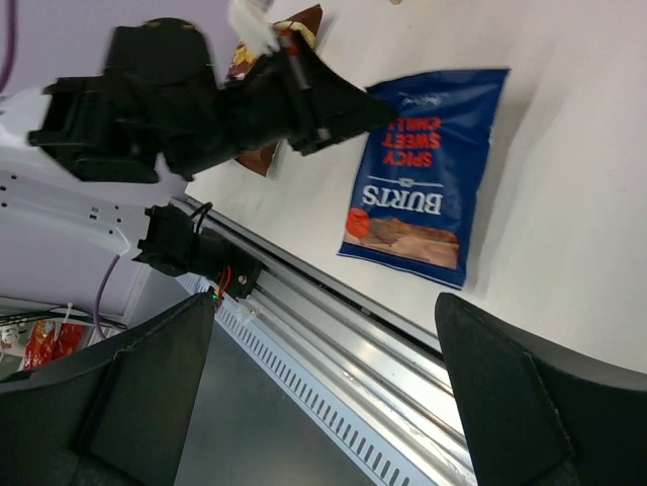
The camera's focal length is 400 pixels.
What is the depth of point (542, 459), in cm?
7.6
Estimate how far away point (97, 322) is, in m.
0.803
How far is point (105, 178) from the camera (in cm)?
33.7
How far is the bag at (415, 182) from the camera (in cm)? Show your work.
Actual span ≈ 18.6 cm
Endpoints: (398, 269), (439, 71)
Apparent span = √((439 − 398)² + (269 − 71)²) = 202 px
Depth = focal length × actual span / apparent span = 400 × 18.6 / 202 = 36.8 cm
